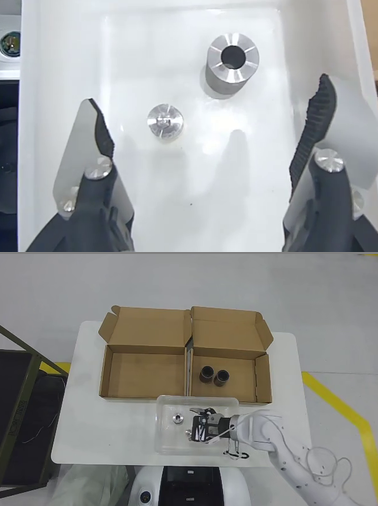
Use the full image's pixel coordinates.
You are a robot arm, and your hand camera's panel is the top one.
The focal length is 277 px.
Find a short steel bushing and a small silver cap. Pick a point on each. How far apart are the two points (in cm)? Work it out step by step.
Short steel bushing: pixel (233, 69), depth ≈ 20.0 cm
Small silver cap: pixel (166, 121), depth ≈ 19.2 cm
Offset in the image plane ≈ 5.9 cm
Depth offset = 20.0 − 19.2 = 0.8 cm
Total distance = √(offset in the image plane² + depth offset²) = √(5.9² + 0.8²) = 6.0 cm
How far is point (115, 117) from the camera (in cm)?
23.8
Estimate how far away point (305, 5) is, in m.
0.217
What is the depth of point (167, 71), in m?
0.248
